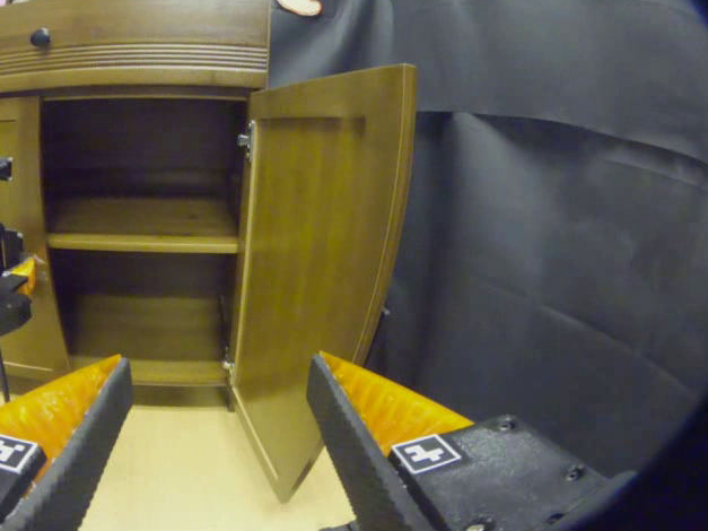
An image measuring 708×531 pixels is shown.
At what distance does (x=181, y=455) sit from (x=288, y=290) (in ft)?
1.362

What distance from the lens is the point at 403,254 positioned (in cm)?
118.2

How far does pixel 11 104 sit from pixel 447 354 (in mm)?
1105

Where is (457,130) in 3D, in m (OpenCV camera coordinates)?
(0.305, -0.381, 0.887)

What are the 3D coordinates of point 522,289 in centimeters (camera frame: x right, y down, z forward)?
(40.4, 7.4, 78.5)

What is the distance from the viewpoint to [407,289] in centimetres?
117.8

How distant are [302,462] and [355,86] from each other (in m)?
0.373

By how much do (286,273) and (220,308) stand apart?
20.51 inches

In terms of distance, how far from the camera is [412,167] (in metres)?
1.090

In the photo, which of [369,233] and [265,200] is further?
[265,200]

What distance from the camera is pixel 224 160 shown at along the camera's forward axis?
752mm

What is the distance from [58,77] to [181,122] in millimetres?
436

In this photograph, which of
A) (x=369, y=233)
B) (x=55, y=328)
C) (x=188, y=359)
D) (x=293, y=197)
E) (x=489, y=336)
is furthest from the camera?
(x=489, y=336)

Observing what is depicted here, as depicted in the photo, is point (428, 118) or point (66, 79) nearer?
point (66, 79)

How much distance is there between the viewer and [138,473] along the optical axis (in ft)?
1.337

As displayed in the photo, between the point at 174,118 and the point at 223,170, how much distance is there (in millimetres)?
179

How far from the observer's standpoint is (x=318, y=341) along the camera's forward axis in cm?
28.4

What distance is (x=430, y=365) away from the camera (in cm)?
103.3

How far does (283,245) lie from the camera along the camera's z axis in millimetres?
335

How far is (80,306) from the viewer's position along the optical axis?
63.6cm

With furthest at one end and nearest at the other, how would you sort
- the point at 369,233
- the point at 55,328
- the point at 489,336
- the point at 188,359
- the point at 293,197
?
the point at 489,336, the point at 188,359, the point at 55,328, the point at 293,197, the point at 369,233

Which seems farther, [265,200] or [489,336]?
[489,336]

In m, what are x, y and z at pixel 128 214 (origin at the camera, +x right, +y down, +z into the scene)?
(-0.377, -0.095, 0.515)
